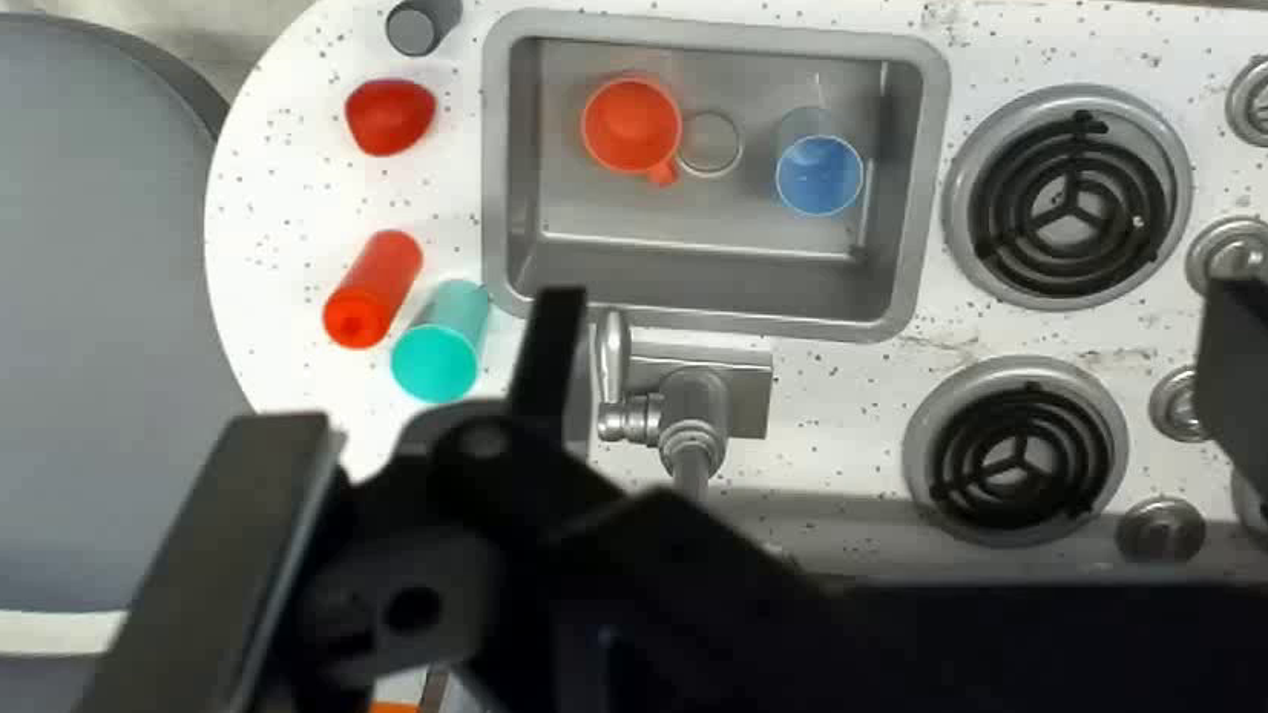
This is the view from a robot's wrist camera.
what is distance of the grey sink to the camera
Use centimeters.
70.0 cm

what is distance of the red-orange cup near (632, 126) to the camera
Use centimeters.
66.1 cm

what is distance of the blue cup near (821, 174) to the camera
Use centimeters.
63.5 cm

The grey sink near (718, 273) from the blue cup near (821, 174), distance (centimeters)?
10.6 cm

